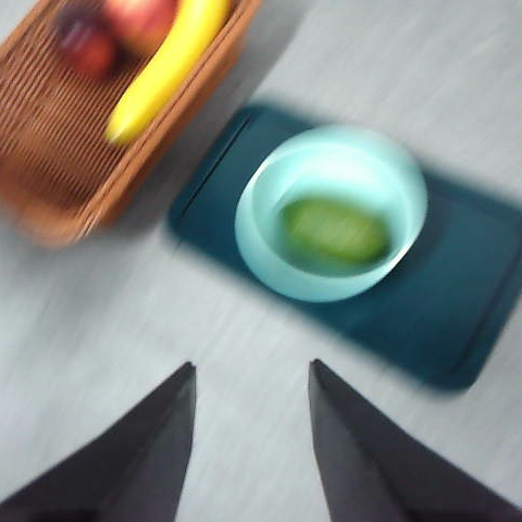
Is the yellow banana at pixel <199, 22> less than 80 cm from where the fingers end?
Yes
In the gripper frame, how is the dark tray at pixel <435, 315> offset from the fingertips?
13.3 cm right, 9.4 cm down, 21.0 cm forward
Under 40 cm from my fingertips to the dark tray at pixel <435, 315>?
Yes
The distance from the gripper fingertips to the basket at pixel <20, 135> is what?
42.5 cm
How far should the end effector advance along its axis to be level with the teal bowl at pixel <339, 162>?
25.9 cm
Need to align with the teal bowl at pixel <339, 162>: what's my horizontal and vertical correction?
6.6 cm right, 0.8 cm up
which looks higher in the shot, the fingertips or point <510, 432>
The fingertips
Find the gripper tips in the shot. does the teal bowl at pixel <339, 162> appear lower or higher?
Higher
